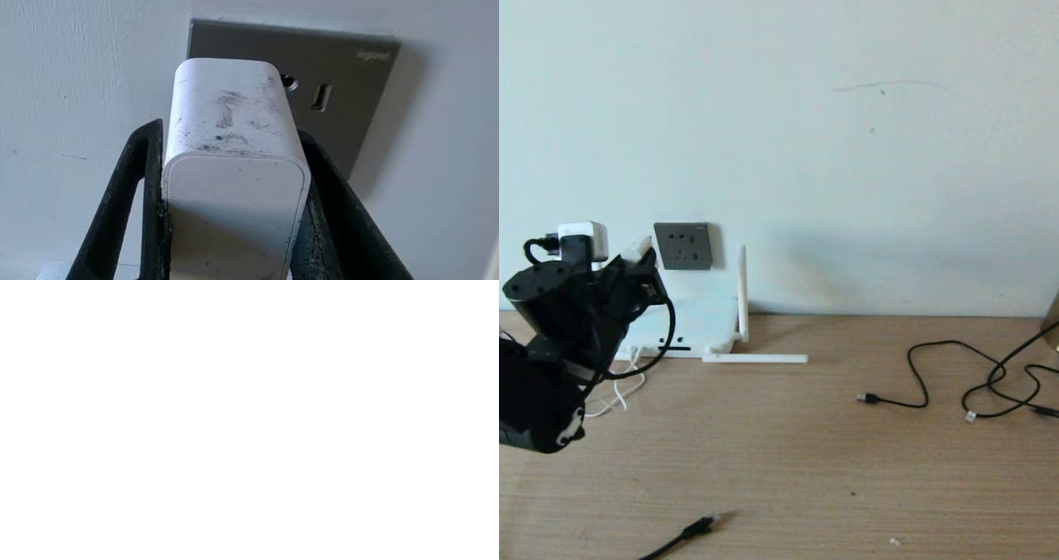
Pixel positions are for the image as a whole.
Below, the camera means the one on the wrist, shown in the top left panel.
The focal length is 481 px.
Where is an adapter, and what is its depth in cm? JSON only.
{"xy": [235, 196], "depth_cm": 9.6}
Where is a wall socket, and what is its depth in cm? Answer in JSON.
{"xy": [335, 86], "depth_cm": 20.9}
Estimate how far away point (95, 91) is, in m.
0.229
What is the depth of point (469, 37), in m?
0.202
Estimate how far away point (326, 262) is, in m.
0.082
